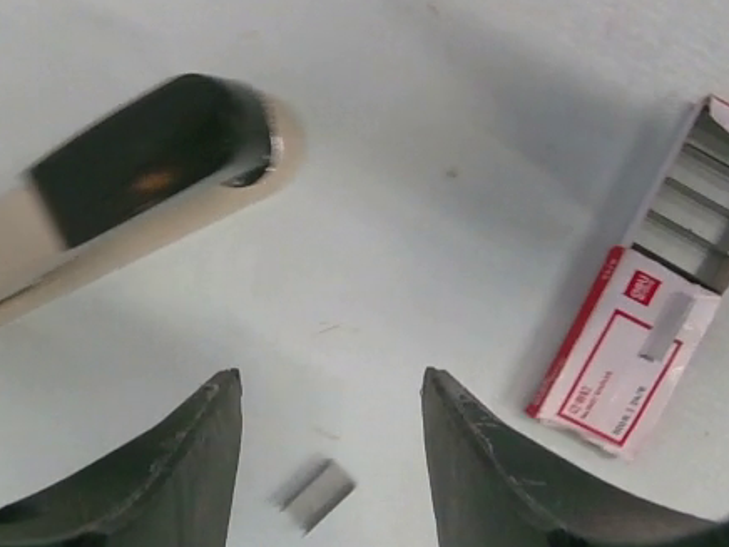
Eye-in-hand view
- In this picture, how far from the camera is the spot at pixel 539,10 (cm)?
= 22.8
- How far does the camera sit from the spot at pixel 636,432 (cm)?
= 23.3
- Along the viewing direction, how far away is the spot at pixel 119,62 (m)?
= 0.223
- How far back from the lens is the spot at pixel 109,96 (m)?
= 0.224
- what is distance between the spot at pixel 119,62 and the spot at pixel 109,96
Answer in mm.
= 12
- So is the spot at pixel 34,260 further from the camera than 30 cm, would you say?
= nope
